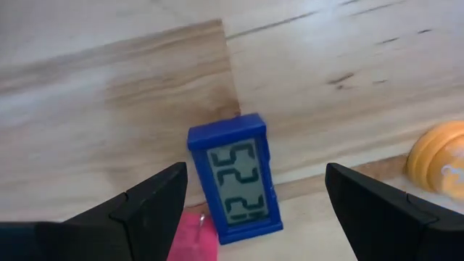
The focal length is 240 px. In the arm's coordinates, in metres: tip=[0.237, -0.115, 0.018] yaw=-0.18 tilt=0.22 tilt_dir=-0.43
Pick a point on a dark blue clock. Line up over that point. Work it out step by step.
Dark blue clock: pixel (235, 180)
Spot straight below the gripper: (255, 173)
Offset right in the picture ≈ -0.009 m
Offset up in the picture ≈ -0.002 m
Picture right, in the arm's axes = (cos(yaw), sin(yaw)) = (cos(-0.18), sin(-0.18)) = (0.984, -0.179)
Picture up, in the arm's axes = (-sin(yaw), cos(yaw)) = (0.179, 0.984)
Move = offset right × picture right + offset up × picture up = -0.009 × (0.984, -0.179) + (-0.002) × (0.179, 0.984) = (-0.009, 0.000) m
Goal = tip + move = (0.237, -0.115) + (-0.009, 0.000) = (0.228, -0.115) m
Length of the move = √((-0.009)² + 0.000²) = 0.009 m
Lined up to begin with (within 0.02 m)? 0.009 < 0.02, so yes
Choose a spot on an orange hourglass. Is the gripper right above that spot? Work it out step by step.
Orange hourglass: pixel (438, 156)
Spot straight below the gripper: (255, 173)
Offset right in the picture ≈ 0.097 m
Offset up in the picture ≈ 0.002 m
Picture right, in the arm's axes = (cos(yaw), sin(yaw)) = (cos(-0.18), sin(-0.18)) = (0.984, -0.179)
Picture up, in the arm's axes = (-sin(yaw), cos(yaw)) = (0.179, 0.984)
Move = offset right × picture right + offset up × picture up = 0.097 × (0.984, -0.179) + 0.002 × (0.179, 0.984) = (0.096, -0.015) m
Goal = tip + move = (0.237, -0.115) + (0.096, -0.015) = (0.333, -0.130) m
Length of the move = √(0.096² + (-0.015)²) = 0.097 m
Lined up (within 0.02 m)? 0.097 ≥ 0.02, so no
